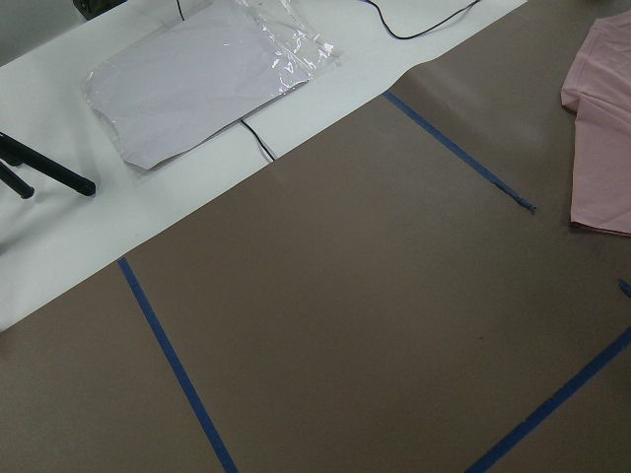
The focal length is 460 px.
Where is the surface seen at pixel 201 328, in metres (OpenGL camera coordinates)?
(-0.122, -0.095, -0.489)

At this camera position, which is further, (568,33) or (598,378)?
(568,33)

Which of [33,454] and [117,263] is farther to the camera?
[117,263]

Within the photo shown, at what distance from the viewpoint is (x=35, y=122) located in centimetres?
84.7

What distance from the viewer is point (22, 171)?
78.9cm

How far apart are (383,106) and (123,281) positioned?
39.2 centimetres

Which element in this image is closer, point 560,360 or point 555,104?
point 560,360

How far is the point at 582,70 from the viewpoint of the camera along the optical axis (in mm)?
591

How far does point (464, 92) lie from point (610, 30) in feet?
0.744

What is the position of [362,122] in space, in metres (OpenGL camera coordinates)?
(0.061, 0.153, -0.601)

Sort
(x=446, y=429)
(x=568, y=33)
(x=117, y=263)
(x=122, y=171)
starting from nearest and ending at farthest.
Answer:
(x=446, y=429) < (x=117, y=263) < (x=568, y=33) < (x=122, y=171)

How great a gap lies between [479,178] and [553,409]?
10.09 inches

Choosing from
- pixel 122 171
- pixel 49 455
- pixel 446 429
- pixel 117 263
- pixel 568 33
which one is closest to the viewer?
pixel 446 429

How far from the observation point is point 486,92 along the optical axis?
1.961 ft

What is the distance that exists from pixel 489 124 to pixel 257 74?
1.429 feet

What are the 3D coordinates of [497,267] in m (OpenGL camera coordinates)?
(0.188, -0.029, -0.476)

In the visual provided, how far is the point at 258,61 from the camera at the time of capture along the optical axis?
838 millimetres

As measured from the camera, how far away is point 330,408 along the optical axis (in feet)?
1.412

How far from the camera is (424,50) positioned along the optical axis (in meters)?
0.803

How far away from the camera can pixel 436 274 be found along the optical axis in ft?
1.580

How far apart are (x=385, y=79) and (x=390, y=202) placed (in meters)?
0.340

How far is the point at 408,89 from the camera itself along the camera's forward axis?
618 mm

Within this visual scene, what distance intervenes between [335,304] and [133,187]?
433 mm
